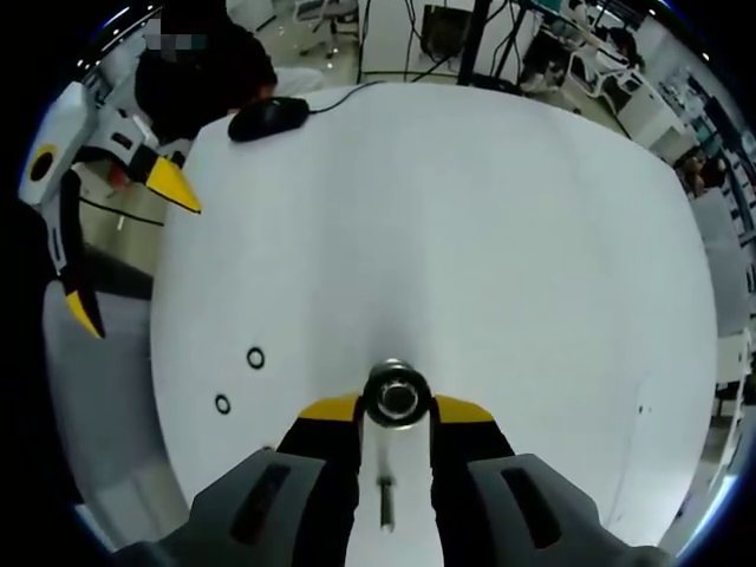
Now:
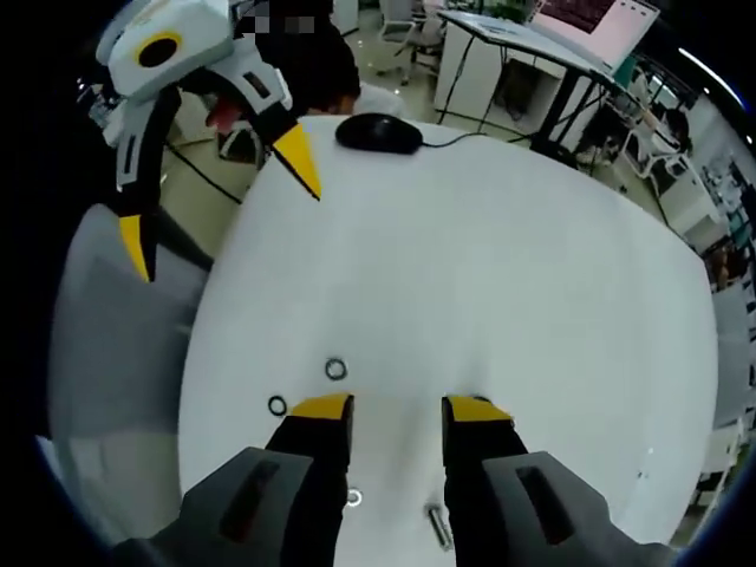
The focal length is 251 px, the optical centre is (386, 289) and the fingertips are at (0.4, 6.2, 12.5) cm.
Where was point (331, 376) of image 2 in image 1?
[254, 365]
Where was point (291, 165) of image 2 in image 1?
[165, 196]
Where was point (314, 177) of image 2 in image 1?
[191, 196]
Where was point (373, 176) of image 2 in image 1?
[268, 162]
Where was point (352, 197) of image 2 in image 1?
[250, 190]
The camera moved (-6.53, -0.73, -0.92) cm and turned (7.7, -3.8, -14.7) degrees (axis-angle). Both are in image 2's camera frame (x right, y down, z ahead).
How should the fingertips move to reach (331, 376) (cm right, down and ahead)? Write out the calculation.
Same point in image 1: (254, 365)
Lens distortion: too large to triangulate
Depth ≈ 18.7 cm
Right of the camera ≈ -4.4 cm
Down from the camera ≈ 6.9 cm
From the fingertips = (right, down, depth) - fingertips = (-4.4, 6.9, 18.7) - (0.4, 6.2, 12.5) = (-4.8, 0.7, 6.2) cm
Between the fingers? no
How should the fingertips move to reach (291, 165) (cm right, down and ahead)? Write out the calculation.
Same point in image 1: (165, 196)
Lens distortion: too large to triangulate
Depth ≈ 13.0 cm
Right of the camera ≈ -5.7 cm
Down from the camera ≈ -7.4 cm
From the fingertips = (right, down, depth) - fingertips = (-5.7, -7.4, 13.0) - (0.4, 6.2, 12.5) = (-6.1, -13.6, 0.5) cm
Between the fingers? no
